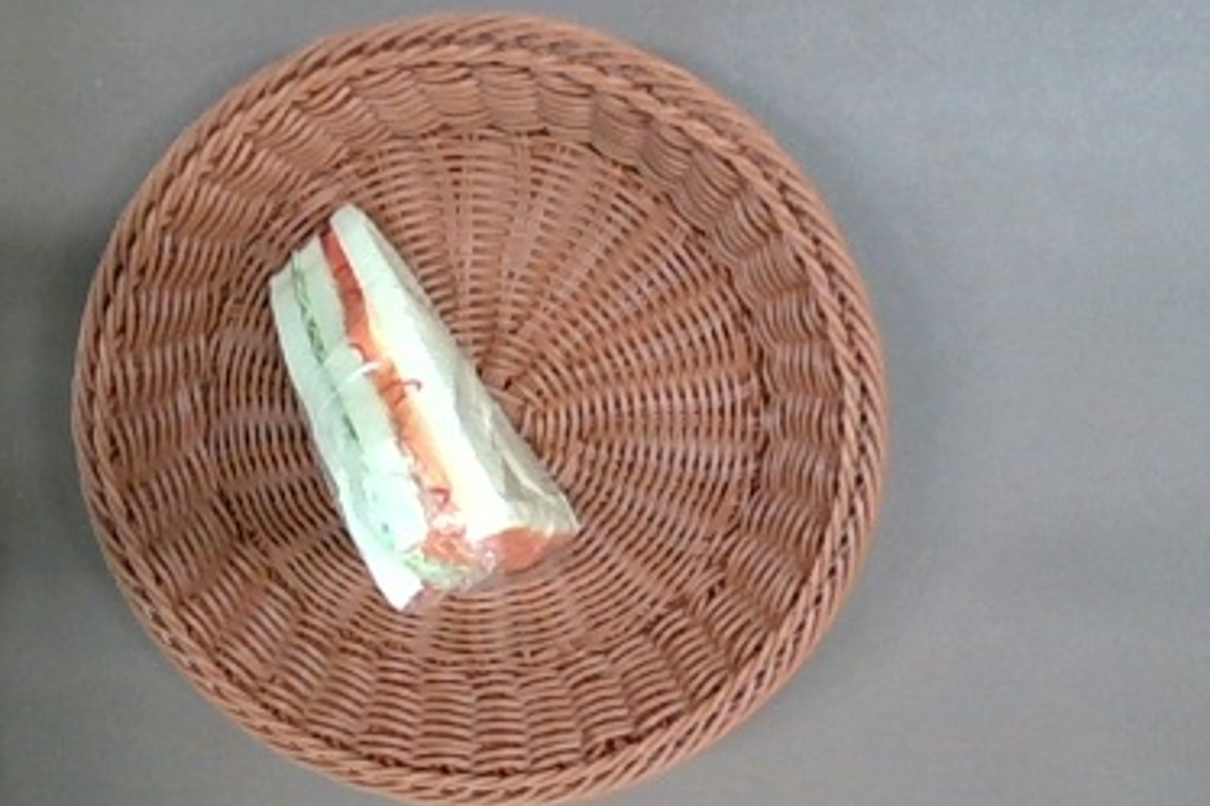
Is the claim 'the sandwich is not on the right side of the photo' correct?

yes

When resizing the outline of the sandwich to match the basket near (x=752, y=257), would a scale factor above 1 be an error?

no

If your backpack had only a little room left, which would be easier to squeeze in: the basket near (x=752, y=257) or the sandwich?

the sandwich

